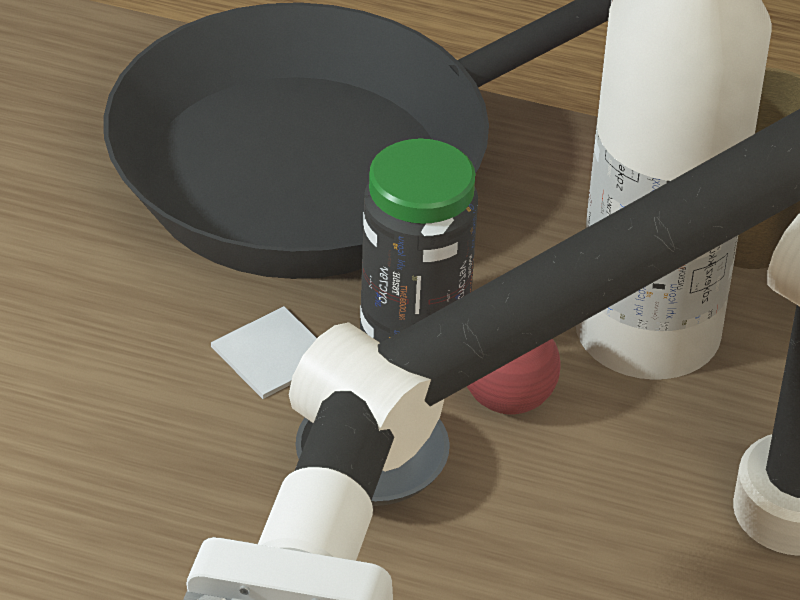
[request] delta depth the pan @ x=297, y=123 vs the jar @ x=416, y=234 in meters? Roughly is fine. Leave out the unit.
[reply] 0.2
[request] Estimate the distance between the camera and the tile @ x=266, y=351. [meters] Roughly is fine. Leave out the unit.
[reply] 1.6
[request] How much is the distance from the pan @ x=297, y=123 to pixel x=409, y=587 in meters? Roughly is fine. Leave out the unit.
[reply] 0.4
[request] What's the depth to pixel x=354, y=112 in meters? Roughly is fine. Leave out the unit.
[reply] 1.7
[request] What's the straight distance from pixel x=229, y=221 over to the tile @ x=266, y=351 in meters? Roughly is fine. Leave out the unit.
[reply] 0.1
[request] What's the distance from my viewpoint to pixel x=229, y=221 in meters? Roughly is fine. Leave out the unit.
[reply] 1.7
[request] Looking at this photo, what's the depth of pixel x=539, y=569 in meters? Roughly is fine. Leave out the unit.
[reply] 1.5
